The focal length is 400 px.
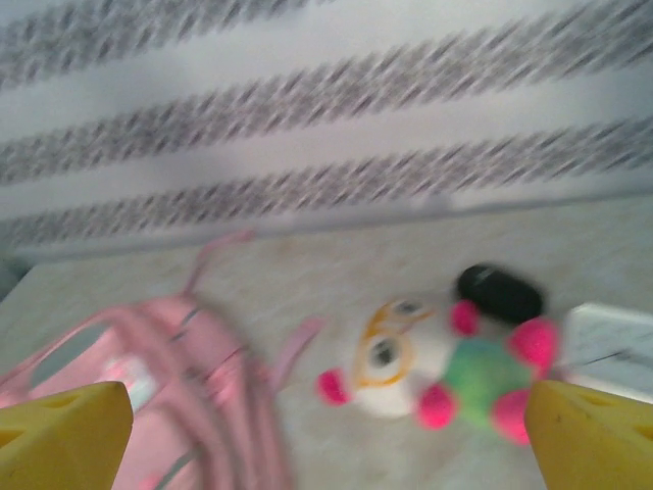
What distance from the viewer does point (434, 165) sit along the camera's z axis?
537 mm

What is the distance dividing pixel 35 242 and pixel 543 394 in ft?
3.006

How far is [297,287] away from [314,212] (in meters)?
0.129

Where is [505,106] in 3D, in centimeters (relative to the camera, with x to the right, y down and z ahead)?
(21.1, -16.8, 47.1)

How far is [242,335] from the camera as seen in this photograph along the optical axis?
0.520 metres

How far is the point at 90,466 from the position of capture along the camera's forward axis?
0.258ft

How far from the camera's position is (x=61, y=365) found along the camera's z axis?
0.481 metres

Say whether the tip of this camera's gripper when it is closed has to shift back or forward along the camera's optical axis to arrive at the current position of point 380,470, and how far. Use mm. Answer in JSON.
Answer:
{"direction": "forward", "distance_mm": 267}

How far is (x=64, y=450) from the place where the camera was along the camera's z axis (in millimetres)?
71

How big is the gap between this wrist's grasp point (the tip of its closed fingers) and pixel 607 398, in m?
0.058

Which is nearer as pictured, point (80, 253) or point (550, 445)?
point (550, 445)

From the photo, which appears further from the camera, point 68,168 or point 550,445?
point 68,168

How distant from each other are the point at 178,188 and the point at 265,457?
422mm

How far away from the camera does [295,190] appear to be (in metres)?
0.598

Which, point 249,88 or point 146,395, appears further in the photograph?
point 249,88

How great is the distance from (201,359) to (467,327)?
0.938ft

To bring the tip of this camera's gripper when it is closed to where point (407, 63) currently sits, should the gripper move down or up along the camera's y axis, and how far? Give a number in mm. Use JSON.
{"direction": "up", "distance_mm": 246}

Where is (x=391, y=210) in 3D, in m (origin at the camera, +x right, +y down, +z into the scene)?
(0.096, -0.057, 0.597)

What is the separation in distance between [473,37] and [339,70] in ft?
0.494

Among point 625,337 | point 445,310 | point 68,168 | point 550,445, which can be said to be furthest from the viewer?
point 68,168

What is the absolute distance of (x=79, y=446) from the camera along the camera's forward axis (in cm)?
7.5

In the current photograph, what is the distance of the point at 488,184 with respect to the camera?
544mm

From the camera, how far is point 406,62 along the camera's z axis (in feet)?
1.485

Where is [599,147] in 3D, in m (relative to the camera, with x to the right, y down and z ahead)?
(0.334, -0.125, 0.486)

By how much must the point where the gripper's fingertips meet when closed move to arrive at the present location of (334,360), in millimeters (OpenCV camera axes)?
(8, 91, 362)

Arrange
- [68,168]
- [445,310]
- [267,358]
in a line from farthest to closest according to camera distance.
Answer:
[68,168] > [267,358] > [445,310]

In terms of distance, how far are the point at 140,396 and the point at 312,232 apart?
13.05 inches
